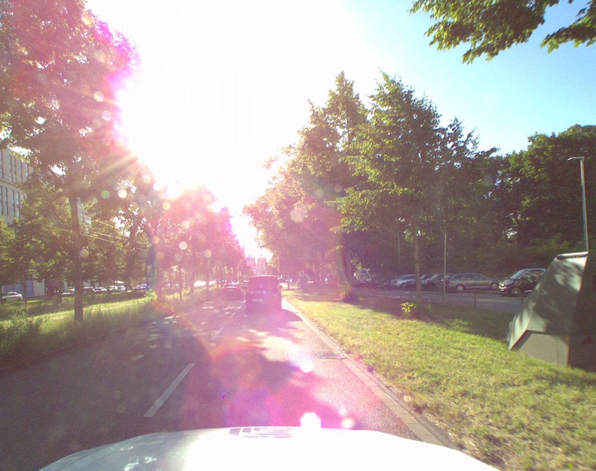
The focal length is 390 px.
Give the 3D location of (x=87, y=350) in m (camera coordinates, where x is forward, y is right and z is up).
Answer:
(8.49, -4.97, -2.66)

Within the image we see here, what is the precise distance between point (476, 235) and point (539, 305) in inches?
2551

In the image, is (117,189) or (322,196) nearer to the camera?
(117,189)

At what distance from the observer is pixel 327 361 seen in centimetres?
725

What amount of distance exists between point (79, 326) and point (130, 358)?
171 inches

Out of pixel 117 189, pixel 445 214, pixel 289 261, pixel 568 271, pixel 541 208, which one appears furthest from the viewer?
pixel 445 214

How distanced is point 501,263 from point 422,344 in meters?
37.0

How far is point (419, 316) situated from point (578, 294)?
662 cm

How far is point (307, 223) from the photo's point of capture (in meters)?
29.5

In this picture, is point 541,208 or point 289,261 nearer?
point 289,261

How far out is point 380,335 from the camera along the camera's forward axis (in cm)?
927

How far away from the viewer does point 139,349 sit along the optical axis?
28.2 ft

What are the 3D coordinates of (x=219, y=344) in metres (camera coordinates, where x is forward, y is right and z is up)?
(9.31, -1.98, -2.65)

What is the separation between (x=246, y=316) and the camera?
16.6 metres

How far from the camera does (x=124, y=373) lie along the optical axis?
6.22 meters

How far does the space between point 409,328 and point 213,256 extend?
35998 mm

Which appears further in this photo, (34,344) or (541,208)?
(541,208)

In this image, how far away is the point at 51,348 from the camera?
25.2 feet

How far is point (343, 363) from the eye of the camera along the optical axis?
23.6ft

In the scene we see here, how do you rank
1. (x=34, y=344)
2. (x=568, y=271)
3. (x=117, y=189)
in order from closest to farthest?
1. (x=568, y=271)
2. (x=34, y=344)
3. (x=117, y=189)

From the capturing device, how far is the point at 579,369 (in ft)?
19.1

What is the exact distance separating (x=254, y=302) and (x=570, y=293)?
1329 centimetres

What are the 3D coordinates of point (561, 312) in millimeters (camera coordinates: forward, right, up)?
(6145, 3842, -1154)
